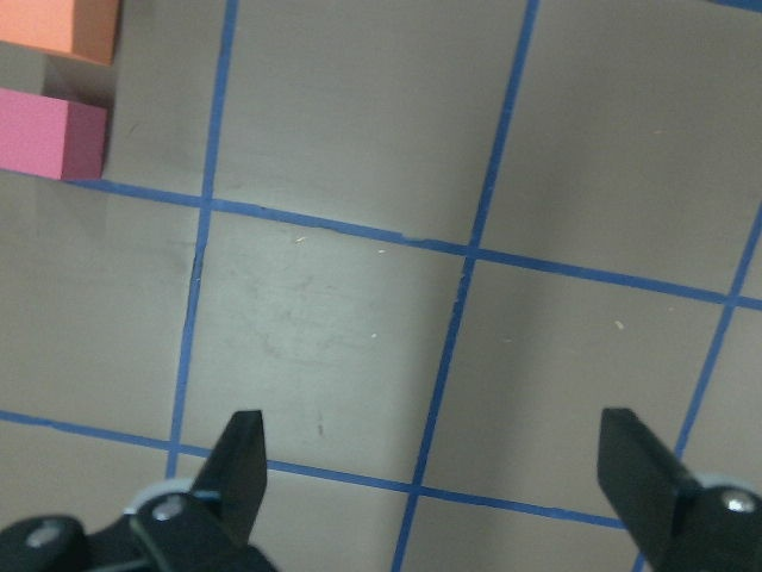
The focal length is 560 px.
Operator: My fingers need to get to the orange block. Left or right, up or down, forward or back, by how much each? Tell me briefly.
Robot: It needs 0.252 m to the left, 0.171 m up and 0.286 m forward.
